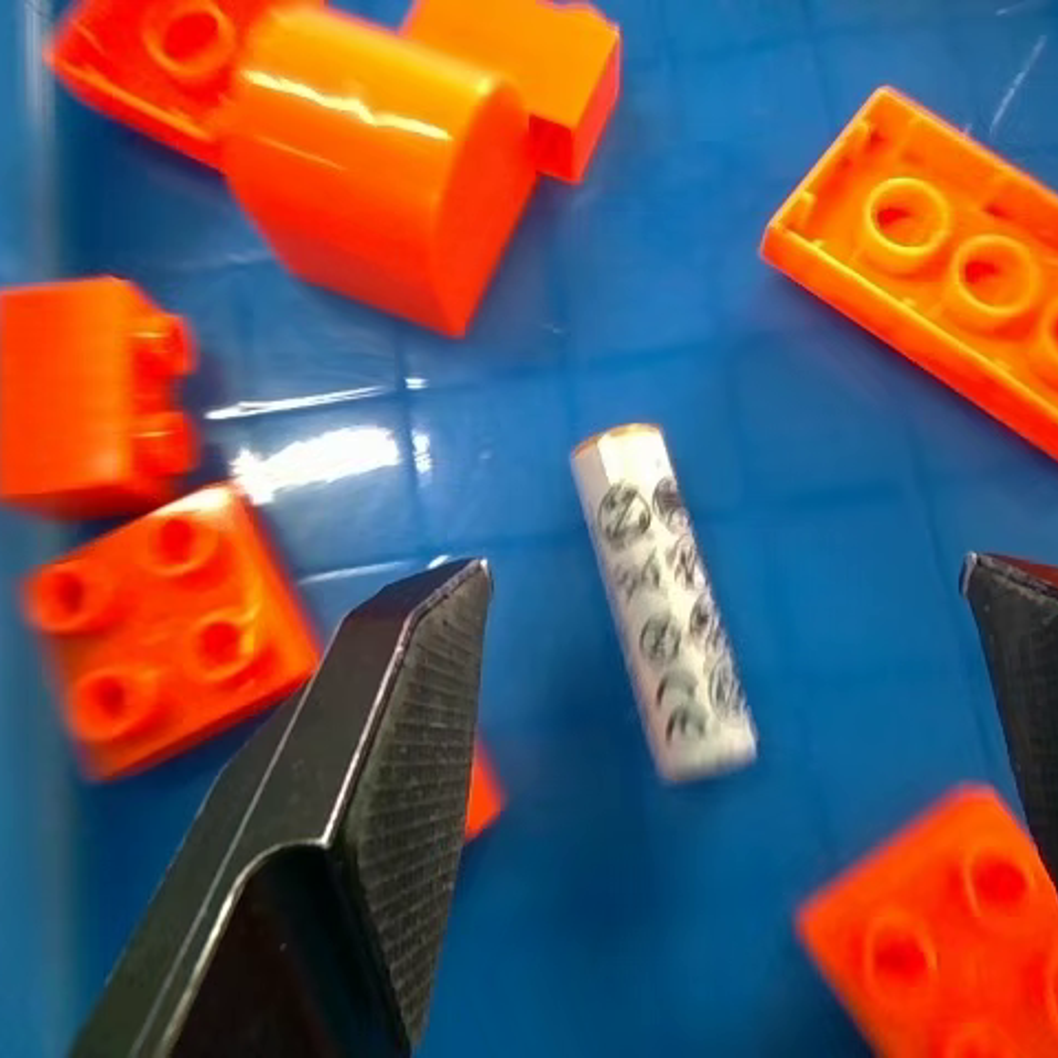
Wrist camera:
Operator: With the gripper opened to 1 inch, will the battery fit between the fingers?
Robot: Yes.
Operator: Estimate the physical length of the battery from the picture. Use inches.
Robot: around 1.9 inches
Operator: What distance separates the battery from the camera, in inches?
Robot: Depth: 4.7 inches.
